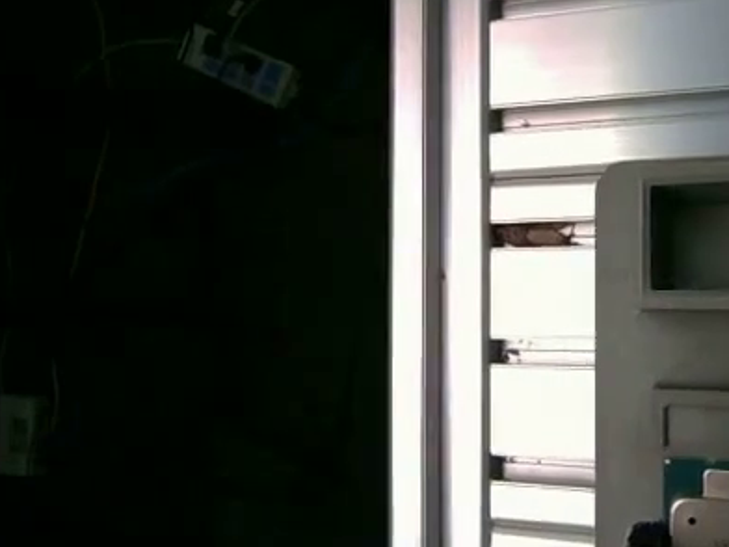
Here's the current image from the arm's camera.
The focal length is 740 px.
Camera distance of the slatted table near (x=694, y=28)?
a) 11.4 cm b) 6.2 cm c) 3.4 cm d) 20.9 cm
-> d)
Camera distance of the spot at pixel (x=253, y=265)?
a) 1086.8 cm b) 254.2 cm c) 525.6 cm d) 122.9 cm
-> d)
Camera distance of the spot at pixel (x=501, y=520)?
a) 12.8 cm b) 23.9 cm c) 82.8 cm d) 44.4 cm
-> b)
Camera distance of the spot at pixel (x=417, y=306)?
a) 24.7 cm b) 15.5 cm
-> a)
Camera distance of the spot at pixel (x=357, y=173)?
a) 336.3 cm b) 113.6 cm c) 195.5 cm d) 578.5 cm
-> b)
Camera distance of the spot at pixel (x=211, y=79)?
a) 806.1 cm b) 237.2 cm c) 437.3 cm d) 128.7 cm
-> d)
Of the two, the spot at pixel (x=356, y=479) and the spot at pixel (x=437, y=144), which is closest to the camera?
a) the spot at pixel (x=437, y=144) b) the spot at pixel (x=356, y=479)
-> a)
